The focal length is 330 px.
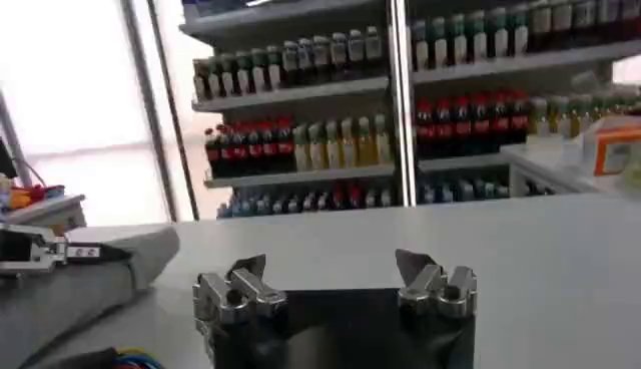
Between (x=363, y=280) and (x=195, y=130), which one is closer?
(x=363, y=280)

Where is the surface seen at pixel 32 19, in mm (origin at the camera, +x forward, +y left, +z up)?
(2160, 1914, 1121)

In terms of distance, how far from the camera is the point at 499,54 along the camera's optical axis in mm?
1283

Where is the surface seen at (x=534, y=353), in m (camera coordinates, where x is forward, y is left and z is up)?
(0.286, -0.183, -0.141)

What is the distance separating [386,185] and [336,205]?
288 mm

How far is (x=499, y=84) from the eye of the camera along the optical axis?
5.077ft

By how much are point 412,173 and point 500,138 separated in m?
0.405

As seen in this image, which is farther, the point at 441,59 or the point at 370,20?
the point at 370,20

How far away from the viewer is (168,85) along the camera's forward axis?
1407 mm

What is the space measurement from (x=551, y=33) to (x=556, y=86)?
1.234ft

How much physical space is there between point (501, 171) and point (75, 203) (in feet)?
5.917

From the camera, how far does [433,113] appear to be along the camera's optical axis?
4.490 ft

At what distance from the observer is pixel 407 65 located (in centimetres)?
119.4

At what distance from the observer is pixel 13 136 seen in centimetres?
242.0

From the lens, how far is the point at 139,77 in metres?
2.137

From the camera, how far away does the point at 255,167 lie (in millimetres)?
1555

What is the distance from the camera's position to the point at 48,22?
2150mm

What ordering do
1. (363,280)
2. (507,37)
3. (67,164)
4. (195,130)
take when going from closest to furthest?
(363,280) < (507,37) < (195,130) < (67,164)

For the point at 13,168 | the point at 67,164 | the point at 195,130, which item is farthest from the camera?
the point at 67,164

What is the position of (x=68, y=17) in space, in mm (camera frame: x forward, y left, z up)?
(2122, 1654, 1118)

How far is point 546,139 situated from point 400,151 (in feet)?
1.567

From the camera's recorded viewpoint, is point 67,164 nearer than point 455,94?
No

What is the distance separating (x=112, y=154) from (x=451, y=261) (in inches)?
101.05
